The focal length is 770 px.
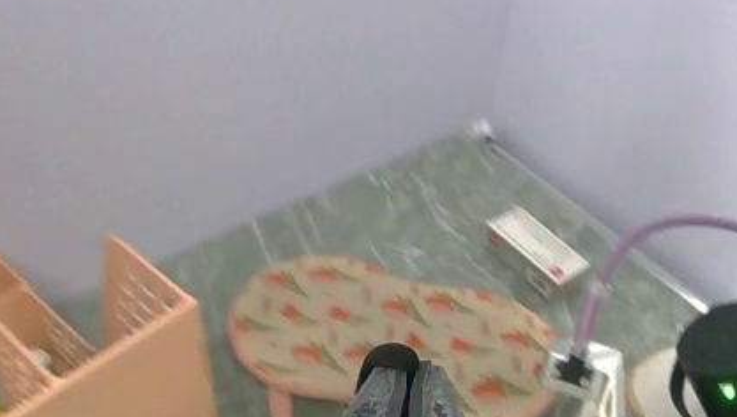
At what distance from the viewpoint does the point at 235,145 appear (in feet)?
2.69

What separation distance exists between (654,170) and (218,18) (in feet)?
1.66

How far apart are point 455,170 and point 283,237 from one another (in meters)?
0.25

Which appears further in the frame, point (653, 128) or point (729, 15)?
point (653, 128)

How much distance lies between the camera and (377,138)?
0.95 meters

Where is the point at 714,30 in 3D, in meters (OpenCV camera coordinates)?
(0.347, -0.178, 0.750)

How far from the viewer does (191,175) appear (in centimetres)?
80.3

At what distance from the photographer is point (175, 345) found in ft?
1.42

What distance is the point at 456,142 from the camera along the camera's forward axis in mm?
1022

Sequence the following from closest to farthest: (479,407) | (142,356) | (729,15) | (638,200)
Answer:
1. (142,356)
2. (479,407)
3. (729,15)
4. (638,200)

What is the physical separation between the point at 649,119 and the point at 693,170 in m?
0.08

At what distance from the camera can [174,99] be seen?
746 mm

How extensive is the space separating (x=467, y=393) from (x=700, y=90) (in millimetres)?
410

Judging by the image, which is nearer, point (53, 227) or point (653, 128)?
point (53, 227)

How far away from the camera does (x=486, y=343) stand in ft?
2.31

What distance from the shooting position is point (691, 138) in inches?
32.01

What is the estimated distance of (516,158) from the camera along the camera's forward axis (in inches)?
41.33

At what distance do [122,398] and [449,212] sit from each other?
0.55 m

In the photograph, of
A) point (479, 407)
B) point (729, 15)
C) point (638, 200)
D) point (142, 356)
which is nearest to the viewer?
point (142, 356)

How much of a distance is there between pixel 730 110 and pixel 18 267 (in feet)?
2.34

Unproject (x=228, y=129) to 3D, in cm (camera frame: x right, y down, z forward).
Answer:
(-13.8, -7.8, 80.2)

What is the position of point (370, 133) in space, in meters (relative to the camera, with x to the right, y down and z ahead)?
(0.005, -0.088, 0.934)
